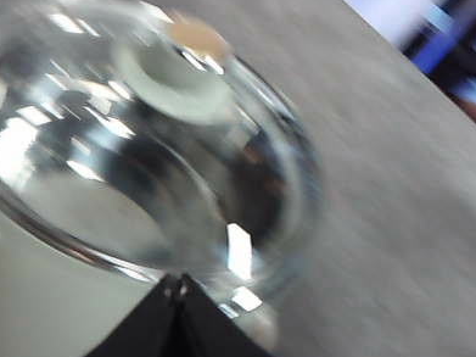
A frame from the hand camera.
Relative to the end effector, the pot at <5, 193> falls on the left.
The gripper's remaining advance to be level with the pot at <5, 193> is 118 mm.
